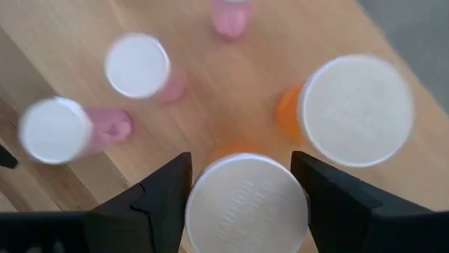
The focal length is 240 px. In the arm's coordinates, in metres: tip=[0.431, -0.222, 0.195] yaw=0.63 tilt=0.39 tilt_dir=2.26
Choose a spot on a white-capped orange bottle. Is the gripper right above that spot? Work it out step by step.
White-capped orange bottle: at (247, 204)
Going straight down, the gripper lands at: (245, 161)
Error right in the image: about -0.002 m
Error up in the image: about -0.010 m
Image right, in the arm's axes = (cos(yaw), sin(yaw)) = (cos(0.63), sin(0.63)) = (0.808, 0.589)
Image up, in the arm's axes = (-sin(yaw), cos(yaw)) = (-0.589, 0.808)
Move = error right * image right + error up * image up = -0.002 * (0.808, 0.589) + (-0.010) * (-0.589, 0.808) = (0.004, -0.009) m
Target = tip + move = (0.431, -0.222) + (0.004, -0.009) = (0.435, -0.231) m
Length of the move = sqrt(0.004^2 + (-0.009)^2) = 0.010 m
Lined up (within 0.02 m)? 0.010 < 0.02, so yes
